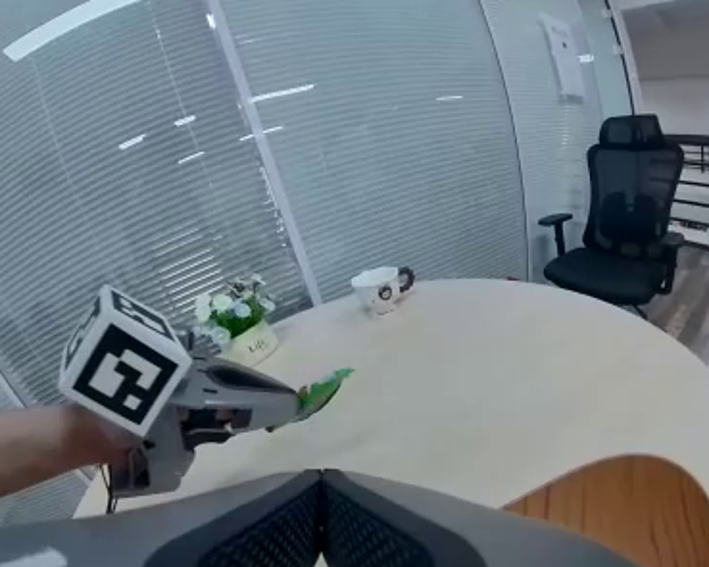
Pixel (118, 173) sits 64.2 cm from the camera.
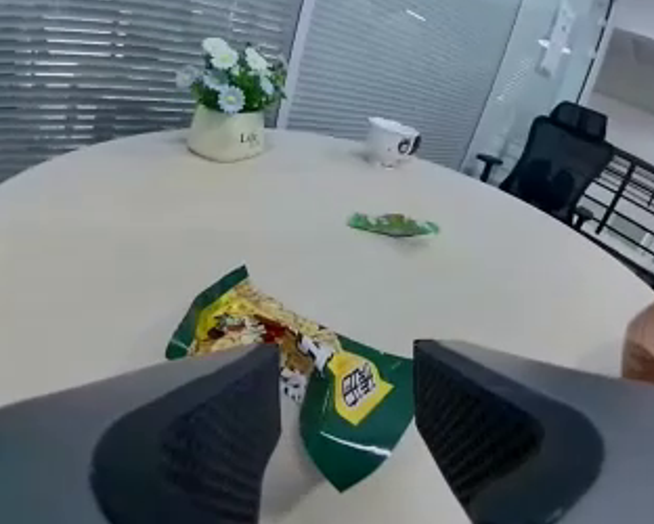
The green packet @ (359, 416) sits 15.8 cm from the camera.
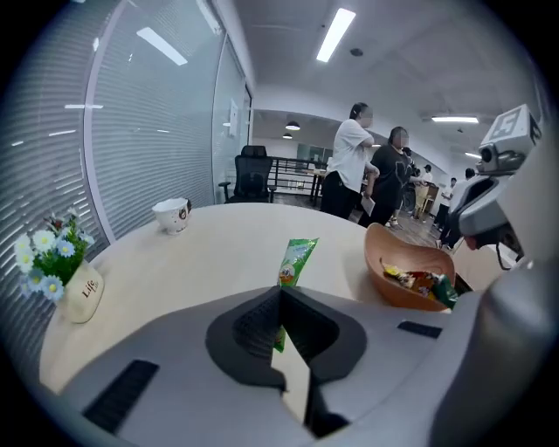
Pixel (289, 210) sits 55.8 cm from the camera.
